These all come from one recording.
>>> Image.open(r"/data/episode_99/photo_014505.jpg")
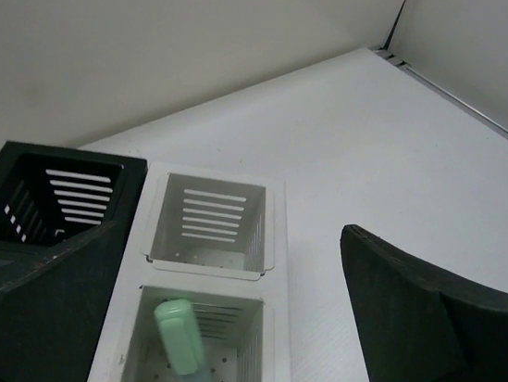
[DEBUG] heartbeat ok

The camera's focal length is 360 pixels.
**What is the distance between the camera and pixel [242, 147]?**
Somewhere near 48.7 cm.

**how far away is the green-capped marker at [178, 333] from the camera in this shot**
Depth: 21.6 cm.

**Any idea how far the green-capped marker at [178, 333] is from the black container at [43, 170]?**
Straight line: 16.6 cm.

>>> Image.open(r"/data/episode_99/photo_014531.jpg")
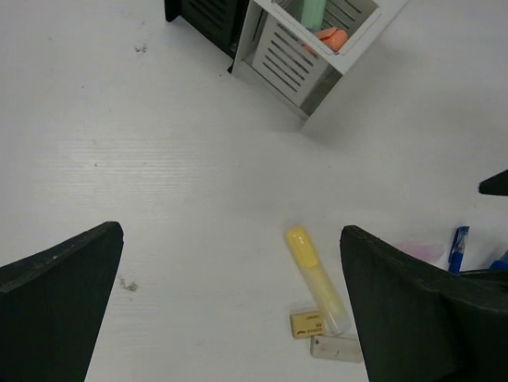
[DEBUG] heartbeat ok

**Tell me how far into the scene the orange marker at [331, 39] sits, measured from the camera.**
About 32.2 cm.

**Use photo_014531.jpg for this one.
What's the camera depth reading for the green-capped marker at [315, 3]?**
35.3 cm, roughly.

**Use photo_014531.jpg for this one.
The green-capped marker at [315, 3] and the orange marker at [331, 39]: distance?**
Approximately 5.9 cm.

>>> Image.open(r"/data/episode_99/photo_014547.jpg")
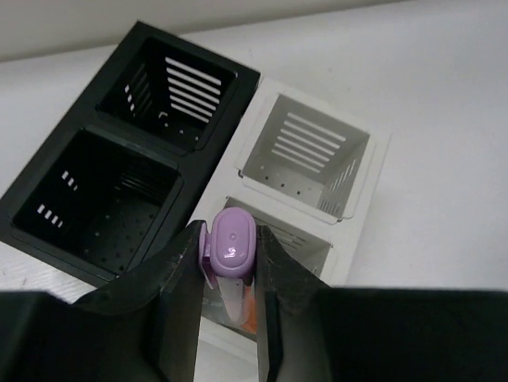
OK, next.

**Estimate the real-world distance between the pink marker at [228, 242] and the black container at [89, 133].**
Around 16.1 cm.

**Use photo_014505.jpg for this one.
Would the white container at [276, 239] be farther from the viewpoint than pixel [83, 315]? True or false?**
True.

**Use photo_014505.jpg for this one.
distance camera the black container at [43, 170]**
Estimated at 27.3 cm.

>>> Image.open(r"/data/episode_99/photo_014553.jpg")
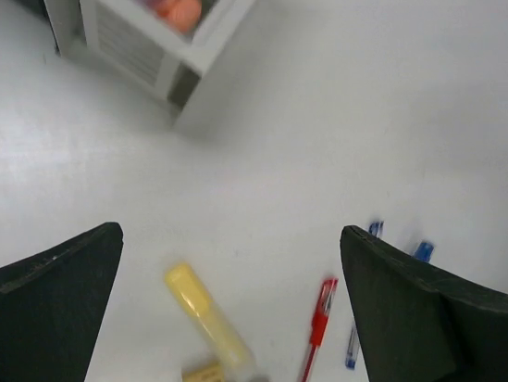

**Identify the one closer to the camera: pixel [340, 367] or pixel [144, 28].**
It looks like pixel [144, 28] is nearer.

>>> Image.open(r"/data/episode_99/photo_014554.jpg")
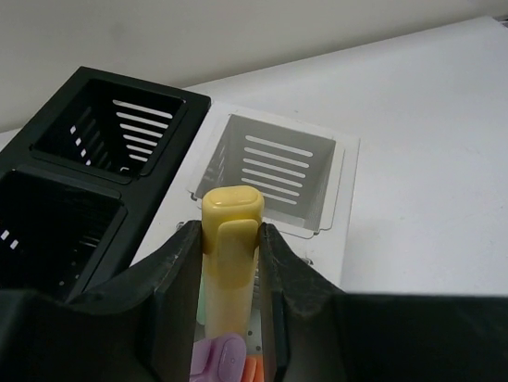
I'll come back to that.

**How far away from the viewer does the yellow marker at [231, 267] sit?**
Roughly 14.3 cm.

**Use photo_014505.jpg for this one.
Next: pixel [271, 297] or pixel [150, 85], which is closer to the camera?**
Pretty sure it's pixel [271, 297].

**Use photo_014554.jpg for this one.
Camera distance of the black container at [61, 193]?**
21.3 cm or so.

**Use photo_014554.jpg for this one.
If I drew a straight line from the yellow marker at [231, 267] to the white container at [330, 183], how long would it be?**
Approximately 10.2 cm.

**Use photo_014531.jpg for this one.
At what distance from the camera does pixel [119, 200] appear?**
I'd say 37.5 cm.

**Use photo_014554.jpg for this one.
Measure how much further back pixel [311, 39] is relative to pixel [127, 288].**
41.4 cm, approximately.

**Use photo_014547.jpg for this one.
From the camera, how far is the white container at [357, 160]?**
Looks like 26.9 cm.

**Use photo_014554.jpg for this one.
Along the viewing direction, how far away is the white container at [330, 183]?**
Around 22.2 cm.

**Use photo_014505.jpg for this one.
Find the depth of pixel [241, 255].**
35.6 cm, roughly.

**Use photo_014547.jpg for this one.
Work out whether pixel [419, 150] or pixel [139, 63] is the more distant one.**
Pixel [419, 150] is the more distant one.

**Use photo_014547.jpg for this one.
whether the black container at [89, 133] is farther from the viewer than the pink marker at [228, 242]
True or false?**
True.

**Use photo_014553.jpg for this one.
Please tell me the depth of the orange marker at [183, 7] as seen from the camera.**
Roughly 20.0 cm from the viewpoint.

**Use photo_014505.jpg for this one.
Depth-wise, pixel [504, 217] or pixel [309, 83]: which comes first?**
It looks like pixel [504, 217] is nearer.

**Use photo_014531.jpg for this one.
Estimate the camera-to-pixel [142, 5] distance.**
Pixel [142, 5] sits about 43.8 cm away.

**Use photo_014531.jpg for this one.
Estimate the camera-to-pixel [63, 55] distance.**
Somewhere near 40.4 cm.

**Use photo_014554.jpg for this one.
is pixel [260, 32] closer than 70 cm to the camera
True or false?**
True.

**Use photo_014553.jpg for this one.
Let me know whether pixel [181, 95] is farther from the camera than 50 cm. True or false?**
False.

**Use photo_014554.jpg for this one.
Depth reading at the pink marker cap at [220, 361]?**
15.5 cm or so.

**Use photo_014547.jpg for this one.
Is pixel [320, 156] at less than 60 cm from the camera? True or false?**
True.

